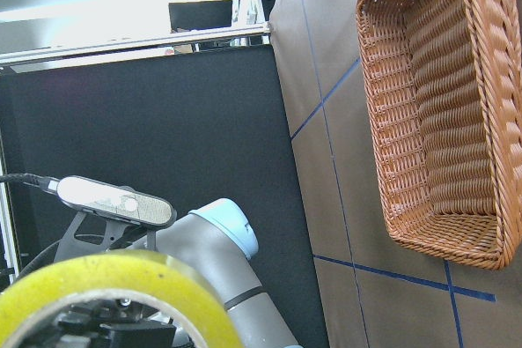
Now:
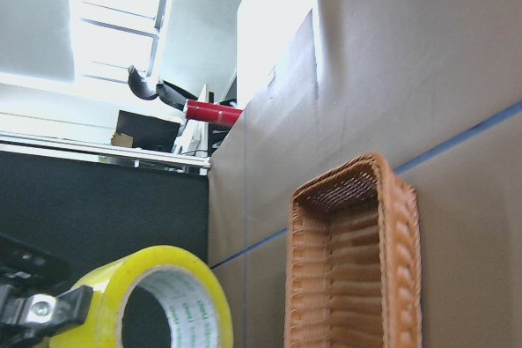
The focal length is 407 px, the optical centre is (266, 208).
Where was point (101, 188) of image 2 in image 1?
[172, 82]
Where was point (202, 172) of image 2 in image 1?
[264, 40]
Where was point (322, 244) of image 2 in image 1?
[400, 51]
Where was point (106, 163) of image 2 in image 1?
[169, 55]
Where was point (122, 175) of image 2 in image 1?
[187, 64]
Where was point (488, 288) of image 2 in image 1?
out of view
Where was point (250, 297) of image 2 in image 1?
[336, 146]
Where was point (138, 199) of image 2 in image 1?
[208, 84]
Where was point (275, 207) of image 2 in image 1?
[343, 40]
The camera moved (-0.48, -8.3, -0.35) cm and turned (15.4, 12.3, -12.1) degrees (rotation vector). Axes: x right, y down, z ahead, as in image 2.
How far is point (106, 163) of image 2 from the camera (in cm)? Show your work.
Same point in image 1: (169, 55)
Lens distortion: small
With the camera's turn undone = (169, 55) rotated by (-15.4, -12.3, 12.1) degrees = (105, 139)
Shift in y = 139 - 163 = -24 px
Pixels from centre = 139 - 208 = -69 px
Depth = (focal length × move down - pixels from centre × move ahead) / shift = (407 × (-8.3) - (-69) × (-0.35)) / (-24) = (-3378.1 - 24.15) / (-24) = -3402.25 / (-24) = 141.8 cm
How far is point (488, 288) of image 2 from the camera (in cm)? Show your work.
Same point in image 1: out of view, so can't triangulate
Depth ≈ 37.4 cm
